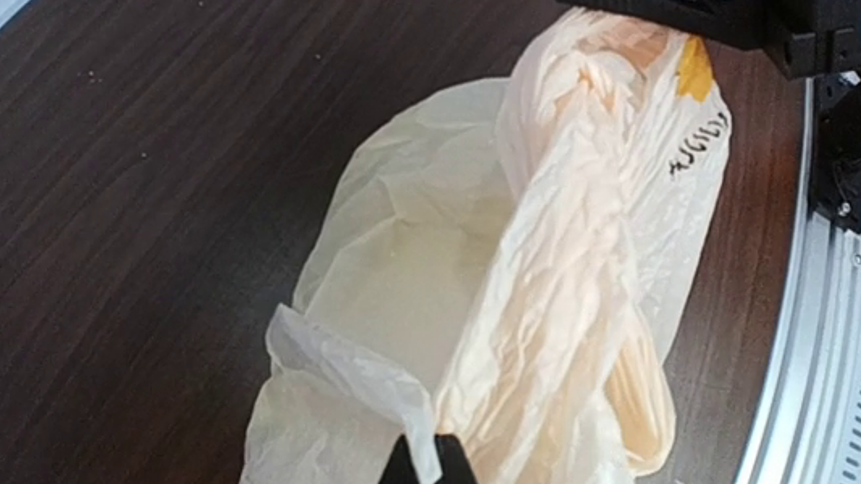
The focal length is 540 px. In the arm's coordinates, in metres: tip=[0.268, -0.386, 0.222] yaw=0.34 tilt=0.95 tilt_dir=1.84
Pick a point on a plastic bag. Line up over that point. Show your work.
Plastic bag: pixel (493, 289)
Spot straight below the gripper: (391, 460)
Error right in the picture ≈ 0.015 m
Error up in the picture ≈ 0.036 m
Picture right, in the arm's axes = (cos(yaw), sin(yaw)) = (cos(0.34), sin(0.34)) = (0.943, 0.333)
Picture up, in the arm's axes = (-sin(yaw), cos(yaw)) = (-0.333, 0.943)
Move = error right × picture right + error up × picture up = 0.015 × (0.943, 0.333) + 0.036 × (-0.333, 0.943) = (0.002, 0.039) m
New position = tip + move = (0.268, -0.386) + (0.002, 0.039) = (0.270, -0.347) m
Length of the move = √(0.002² + 0.039²) = 0.039 m
Lined up already (within 0.02 m)? 0.039 ≥ 0.02, so no
